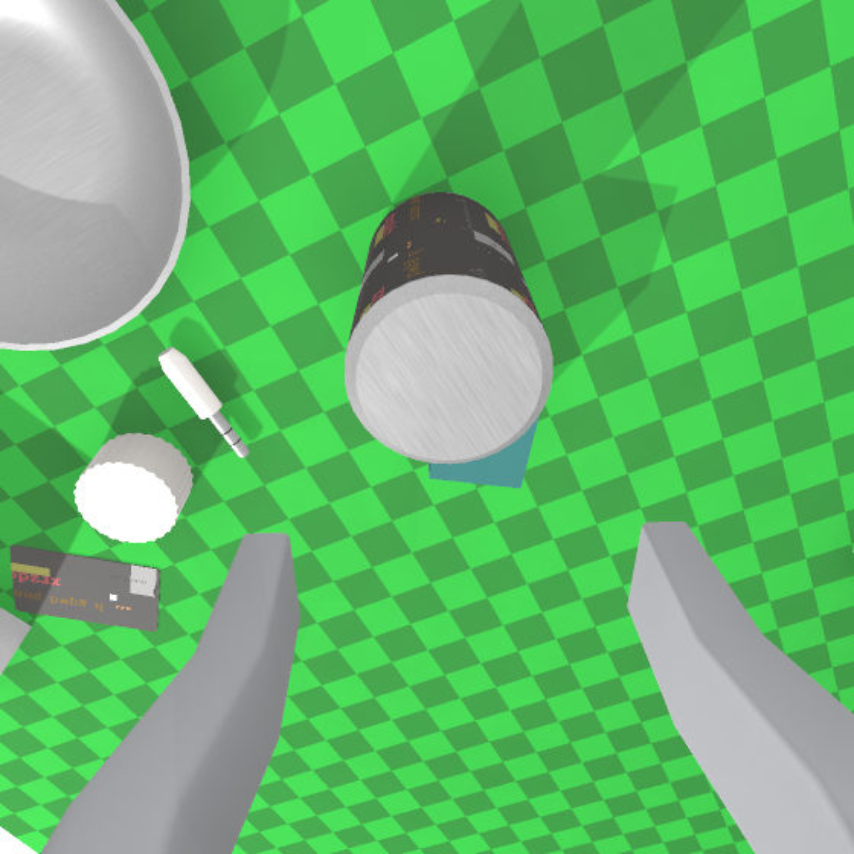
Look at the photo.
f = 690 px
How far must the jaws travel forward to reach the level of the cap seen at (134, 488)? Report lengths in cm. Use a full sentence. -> Depth-wise, along the approach, the cap seen at (134, 488) lies in front of the fingers by 18.7cm.
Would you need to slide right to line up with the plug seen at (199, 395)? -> no
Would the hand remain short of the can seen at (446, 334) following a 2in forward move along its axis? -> yes
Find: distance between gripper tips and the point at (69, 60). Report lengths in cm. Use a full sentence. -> The gap from the gripper tips to the point at (69, 60) is around 26.6cm.
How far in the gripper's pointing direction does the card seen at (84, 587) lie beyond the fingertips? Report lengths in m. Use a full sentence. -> The remaining forward travel before the fingers are even with the card seen at (84, 587) is 0.216m.
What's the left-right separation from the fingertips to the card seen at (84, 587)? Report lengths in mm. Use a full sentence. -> The horizontal offset in the image from the tool tip to the card seen at (84, 587) is 209mm to the left.
